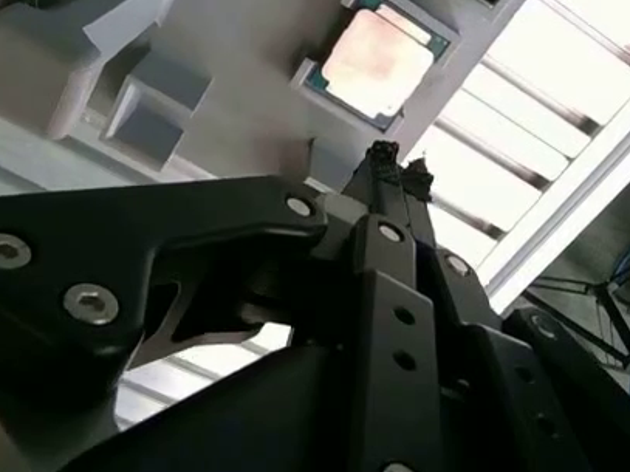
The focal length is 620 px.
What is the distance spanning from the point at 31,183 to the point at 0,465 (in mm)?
323

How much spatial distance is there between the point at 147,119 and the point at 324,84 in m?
0.093

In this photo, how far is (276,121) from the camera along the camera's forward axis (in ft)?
1.059

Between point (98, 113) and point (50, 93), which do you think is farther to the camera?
point (98, 113)

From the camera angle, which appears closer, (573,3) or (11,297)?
(11,297)

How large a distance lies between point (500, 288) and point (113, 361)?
34.1 cm

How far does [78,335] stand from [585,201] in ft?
1.090

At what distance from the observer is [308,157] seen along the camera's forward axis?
0.331 metres

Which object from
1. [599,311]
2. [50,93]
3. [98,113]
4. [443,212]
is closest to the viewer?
[50,93]

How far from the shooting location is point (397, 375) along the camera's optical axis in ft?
0.262

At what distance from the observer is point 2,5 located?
274 millimetres

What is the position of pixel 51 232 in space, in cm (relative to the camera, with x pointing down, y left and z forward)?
(0.0, 3.5, 8.2)

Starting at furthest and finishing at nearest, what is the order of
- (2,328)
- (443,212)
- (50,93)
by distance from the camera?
(443,212), (50,93), (2,328)

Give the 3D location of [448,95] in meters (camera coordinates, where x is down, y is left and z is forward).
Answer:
(-0.071, -0.068, 0.309)

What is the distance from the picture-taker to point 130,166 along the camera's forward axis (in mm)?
352

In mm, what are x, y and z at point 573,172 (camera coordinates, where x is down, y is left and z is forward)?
(-35, -144, 337)

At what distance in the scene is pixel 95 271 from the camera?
0.080m

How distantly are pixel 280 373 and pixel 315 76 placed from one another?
0.235 m

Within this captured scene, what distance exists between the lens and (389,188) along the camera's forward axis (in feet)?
0.516

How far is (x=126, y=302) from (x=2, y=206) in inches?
0.87

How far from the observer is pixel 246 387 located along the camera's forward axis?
0.077 meters

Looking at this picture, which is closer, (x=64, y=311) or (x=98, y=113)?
(x=64, y=311)

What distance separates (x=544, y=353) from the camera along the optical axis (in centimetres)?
10.9
